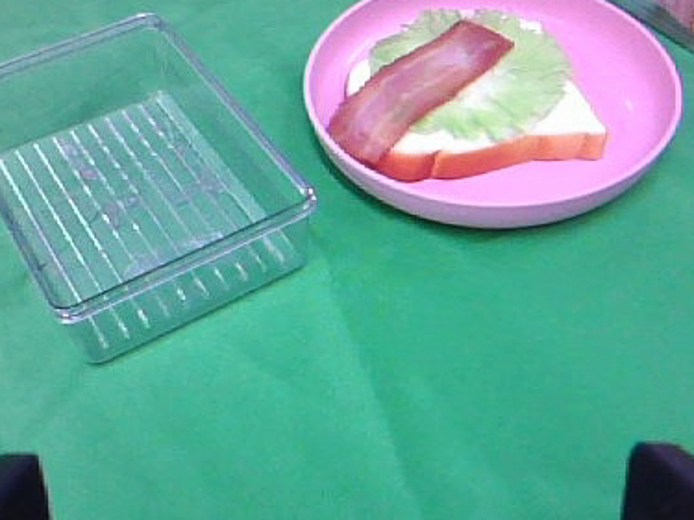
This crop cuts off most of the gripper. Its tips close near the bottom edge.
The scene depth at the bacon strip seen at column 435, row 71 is 52.5 cm.
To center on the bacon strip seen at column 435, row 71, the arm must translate right.
